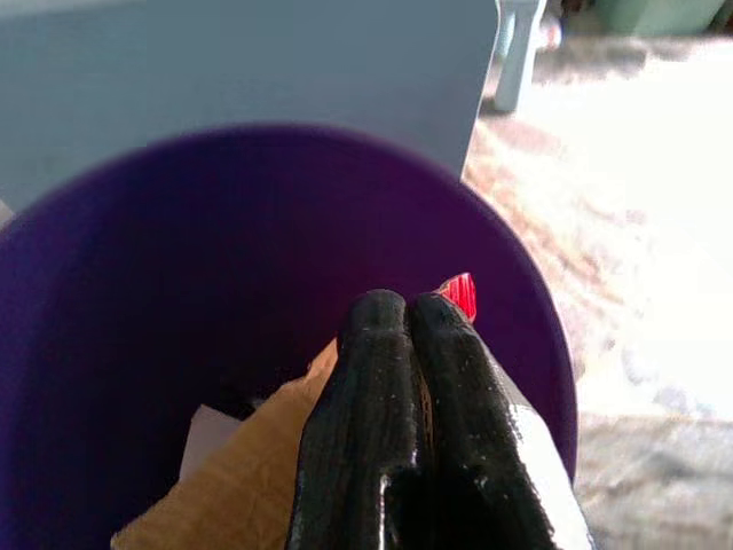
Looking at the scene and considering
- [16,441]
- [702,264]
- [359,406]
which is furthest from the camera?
[702,264]

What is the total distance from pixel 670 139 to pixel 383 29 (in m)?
1.038

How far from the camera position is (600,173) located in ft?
3.332

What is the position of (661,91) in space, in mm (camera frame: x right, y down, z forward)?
(727, -449, 1150)

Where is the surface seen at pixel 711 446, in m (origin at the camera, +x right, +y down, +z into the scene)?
(0.527, 0.269, 0.710)

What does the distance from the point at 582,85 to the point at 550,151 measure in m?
0.261

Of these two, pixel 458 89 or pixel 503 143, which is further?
pixel 503 143

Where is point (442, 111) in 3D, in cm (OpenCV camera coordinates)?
(5.5, -11.9, 34.4)

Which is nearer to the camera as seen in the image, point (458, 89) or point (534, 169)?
point (458, 89)

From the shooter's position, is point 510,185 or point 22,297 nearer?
point 22,297

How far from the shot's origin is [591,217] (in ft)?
3.137

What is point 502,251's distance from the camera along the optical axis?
0.752 feet

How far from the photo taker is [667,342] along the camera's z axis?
808 mm

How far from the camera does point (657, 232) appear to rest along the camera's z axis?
0.933 meters

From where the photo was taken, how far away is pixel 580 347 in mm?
806

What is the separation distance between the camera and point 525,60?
108.4 cm

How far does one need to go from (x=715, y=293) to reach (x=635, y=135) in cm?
41.7

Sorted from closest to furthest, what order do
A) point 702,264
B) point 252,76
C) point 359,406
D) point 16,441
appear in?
1. point 359,406
2. point 16,441
3. point 252,76
4. point 702,264

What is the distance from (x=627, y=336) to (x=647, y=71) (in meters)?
0.776

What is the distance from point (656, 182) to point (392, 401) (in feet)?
3.745

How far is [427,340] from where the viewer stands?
0.074 m

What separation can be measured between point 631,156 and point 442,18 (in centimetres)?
91.9

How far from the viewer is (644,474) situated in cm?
68.8
